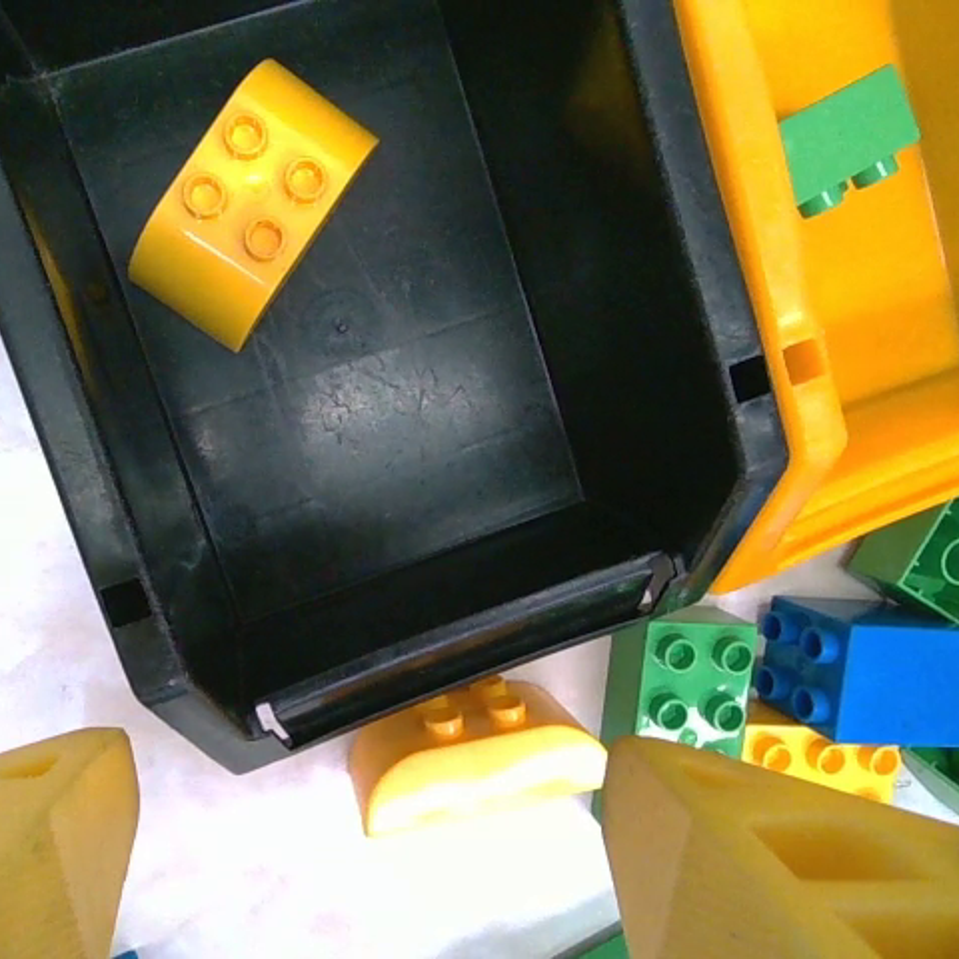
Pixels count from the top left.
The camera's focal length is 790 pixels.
[request] Horizontally in the photo, is the path from the yellow lego at (278, 158) to the orange bin at (886, 294) to the right or to the left?
[reply] Right.
[request] Seen in the photo, is the yellow lego at (278, 158) positioned left or right of the green lego at (846, 138)?
[reply] Left.
[request] Hey, can you tell whether the gripper is left or right of the blue brick at (878, 674) in this picture?
[reply] Left.
[request] Considering only the image's vertical axis, to reach the green lego at (846, 138), which way does the blue brick at (878, 674) need to move?
[reply] Up.
[request] Down or up in the picture: which way must the green lego at (846, 138) go to end up at the orange bin at (886, 294)?
[reply] Down.
